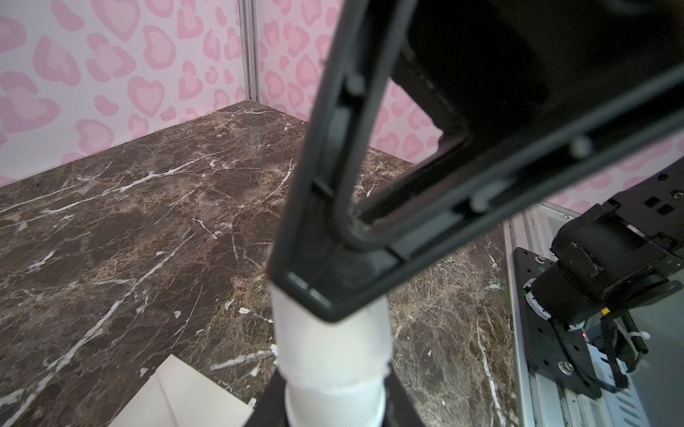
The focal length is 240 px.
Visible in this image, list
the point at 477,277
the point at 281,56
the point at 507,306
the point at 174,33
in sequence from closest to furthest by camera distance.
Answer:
the point at 507,306
the point at 477,277
the point at 174,33
the point at 281,56

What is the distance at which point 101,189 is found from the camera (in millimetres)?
367

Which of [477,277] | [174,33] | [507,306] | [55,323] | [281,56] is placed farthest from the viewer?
[281,56]

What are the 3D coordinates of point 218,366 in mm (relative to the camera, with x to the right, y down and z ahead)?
(-110, 138, 230)

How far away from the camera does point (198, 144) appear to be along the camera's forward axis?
0.493m

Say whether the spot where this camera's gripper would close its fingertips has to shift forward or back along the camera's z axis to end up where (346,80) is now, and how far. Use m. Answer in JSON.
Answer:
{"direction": "back", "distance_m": 0.060}

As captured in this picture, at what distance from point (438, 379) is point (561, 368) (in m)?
0.149

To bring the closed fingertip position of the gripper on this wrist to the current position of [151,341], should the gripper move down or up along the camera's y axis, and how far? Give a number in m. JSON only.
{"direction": "down", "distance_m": 0.068}

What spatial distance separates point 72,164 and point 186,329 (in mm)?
368

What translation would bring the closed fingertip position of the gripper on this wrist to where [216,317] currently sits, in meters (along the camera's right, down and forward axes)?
(-0.126, 0.056, 0.167)

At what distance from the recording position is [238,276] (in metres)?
0.300

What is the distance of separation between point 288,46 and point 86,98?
443 millimetres

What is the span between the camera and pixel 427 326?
292mm

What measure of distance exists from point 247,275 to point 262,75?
0.624m

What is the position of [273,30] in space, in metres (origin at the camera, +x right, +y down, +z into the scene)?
(-0.158, -0.451, 0.633)

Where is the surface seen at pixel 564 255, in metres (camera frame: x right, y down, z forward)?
(0.265, 0.046, 0.274)

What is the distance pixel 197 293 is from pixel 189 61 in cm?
52.1

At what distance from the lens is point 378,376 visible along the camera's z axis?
0.165 feet

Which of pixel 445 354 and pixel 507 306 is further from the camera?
pixel 507 306

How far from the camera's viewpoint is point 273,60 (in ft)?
2.207

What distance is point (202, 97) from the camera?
0.607 m

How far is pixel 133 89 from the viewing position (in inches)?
18.59

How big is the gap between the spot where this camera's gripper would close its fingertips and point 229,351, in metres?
0.196

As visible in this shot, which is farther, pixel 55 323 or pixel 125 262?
pixel 125 262

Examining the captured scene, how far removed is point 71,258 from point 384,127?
2.046 feet

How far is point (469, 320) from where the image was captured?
0.307 metres
